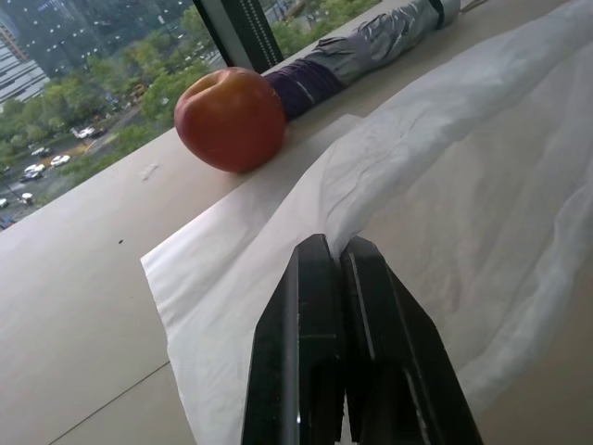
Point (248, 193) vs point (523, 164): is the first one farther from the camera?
Yes
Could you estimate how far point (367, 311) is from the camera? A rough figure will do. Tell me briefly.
6 centimetres, roughly.
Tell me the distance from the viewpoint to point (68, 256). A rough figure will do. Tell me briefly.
Somewhere near 36 centimetres.
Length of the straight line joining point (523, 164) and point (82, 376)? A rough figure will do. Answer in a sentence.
They're about 27 centimetres apart.
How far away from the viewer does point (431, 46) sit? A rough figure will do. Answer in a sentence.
That's 39 centimetres.
